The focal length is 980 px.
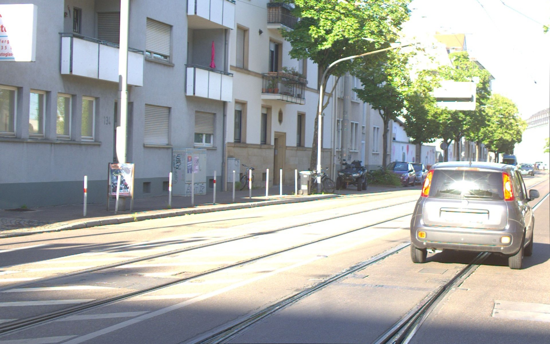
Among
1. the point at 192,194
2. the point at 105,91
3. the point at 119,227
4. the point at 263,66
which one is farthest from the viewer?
the point at 263,66

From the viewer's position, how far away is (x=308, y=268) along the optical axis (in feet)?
44.3

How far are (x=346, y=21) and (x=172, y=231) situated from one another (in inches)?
831

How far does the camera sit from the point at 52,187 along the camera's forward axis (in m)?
26.0

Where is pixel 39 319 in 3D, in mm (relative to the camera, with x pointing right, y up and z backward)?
(-2114, -1356, -8892)

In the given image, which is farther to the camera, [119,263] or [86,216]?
[86,216]

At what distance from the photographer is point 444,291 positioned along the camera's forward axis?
1166cm

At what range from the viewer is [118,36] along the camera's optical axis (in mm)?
31117

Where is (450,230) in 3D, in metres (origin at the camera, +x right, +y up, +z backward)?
(2.43, -0.83, -13.43)

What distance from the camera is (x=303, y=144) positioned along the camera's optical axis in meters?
48.6

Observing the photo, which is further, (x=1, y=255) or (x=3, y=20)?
(x=3, y=20)

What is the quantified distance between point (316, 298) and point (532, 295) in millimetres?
2710

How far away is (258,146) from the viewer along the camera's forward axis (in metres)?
42.0

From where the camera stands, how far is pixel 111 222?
22.8 meters

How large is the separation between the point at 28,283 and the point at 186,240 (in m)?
6.54

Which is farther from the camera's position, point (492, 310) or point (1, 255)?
point (1, 255)

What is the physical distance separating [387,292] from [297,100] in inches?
1320

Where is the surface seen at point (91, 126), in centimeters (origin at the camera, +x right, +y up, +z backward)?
(-518, 119, -2794)

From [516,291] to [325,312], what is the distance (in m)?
3.37

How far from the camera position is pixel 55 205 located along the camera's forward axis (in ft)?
84.5

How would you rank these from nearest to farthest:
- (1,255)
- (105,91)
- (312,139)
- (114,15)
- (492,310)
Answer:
(492,310) < (1,255) < (105,91) < (114,15) < (312,139)

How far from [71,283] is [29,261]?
2378 mm

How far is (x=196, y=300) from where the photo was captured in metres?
10.2
